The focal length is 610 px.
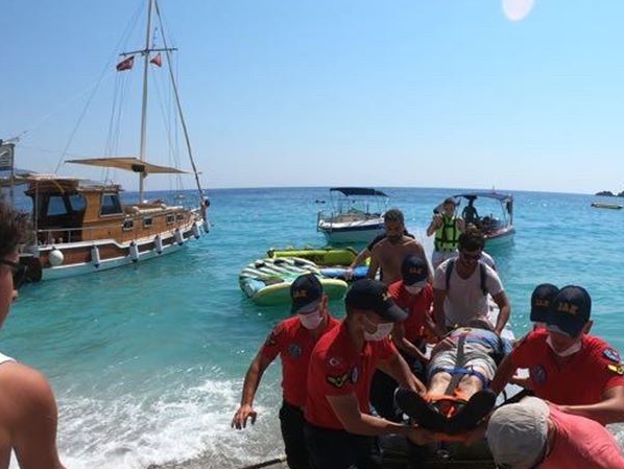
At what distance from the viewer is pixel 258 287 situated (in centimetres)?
1728

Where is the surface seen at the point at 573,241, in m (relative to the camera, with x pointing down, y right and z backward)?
(0.48, 19.34, -42.74)

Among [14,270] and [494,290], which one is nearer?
[14,270]

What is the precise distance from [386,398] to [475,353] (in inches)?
45.1

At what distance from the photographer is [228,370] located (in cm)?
1163

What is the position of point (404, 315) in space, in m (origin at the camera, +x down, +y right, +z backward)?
(0.63, 0.71, -4.59)

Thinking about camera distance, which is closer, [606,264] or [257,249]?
[606,264]

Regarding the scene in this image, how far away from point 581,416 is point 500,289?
302 cm

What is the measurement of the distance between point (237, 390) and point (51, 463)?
836cm

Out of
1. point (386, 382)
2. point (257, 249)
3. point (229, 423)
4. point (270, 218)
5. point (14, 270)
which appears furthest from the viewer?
point (270, 218)

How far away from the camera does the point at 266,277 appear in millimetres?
17917

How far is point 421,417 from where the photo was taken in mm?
4303

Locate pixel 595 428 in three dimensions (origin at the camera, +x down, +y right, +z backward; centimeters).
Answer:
(116, 169, -331)

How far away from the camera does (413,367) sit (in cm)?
636

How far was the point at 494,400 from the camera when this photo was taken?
4313mm

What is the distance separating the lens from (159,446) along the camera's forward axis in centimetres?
795

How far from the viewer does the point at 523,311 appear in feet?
56.0

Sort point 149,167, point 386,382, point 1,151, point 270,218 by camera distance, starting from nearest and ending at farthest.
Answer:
1. point 386,382
2. point 1,151
3. point 149,167
4. point 270,218

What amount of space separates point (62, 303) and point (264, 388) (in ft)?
37.4

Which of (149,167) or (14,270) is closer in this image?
(14,270)

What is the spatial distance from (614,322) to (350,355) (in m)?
13.8

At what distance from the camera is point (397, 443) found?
20.9 ft

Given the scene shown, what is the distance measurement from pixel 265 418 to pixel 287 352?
399cm
